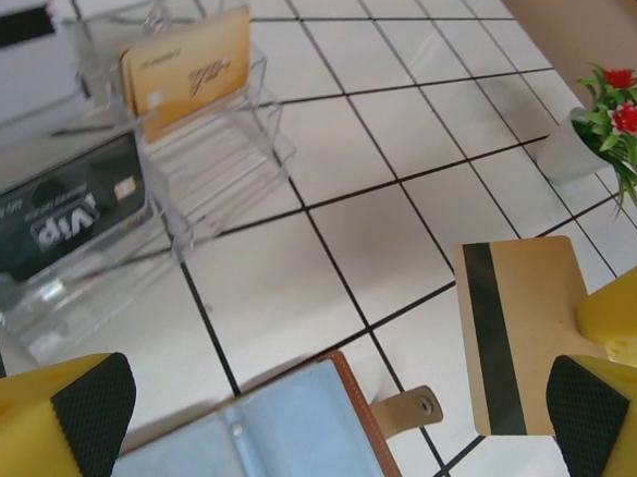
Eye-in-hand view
### The tan credit card @ (182, 69) closer than 13 cm to the fingertips? Yes or no?
No.

